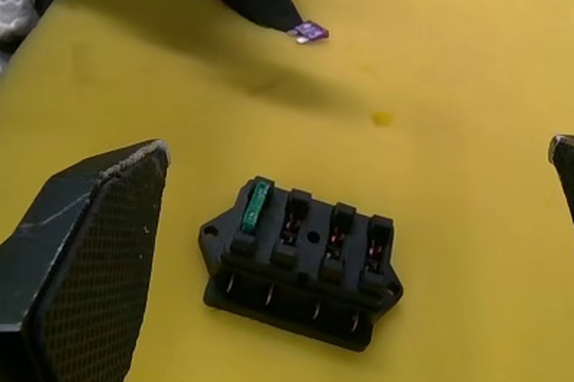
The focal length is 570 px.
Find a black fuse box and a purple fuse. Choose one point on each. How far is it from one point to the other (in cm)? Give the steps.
Black fuse box: at (297, 262), depth: about 20.3 cm
Purple fuse: at (306, 34), depth: about 32.7 cm
Gap across the image: about 9.9 cm
Depth gap = 32.7 - 20.3 = 12.4 cm
Distance = sqrt(gap across the image^2 + depth gap^2) = sqrt(9.9^2 + 12.4^2) = 15.9 cm
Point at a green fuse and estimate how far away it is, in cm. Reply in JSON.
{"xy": [261, 190], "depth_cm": 21.0}
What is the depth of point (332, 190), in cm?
25.8
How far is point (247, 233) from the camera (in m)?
0.201
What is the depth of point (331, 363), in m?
0.207
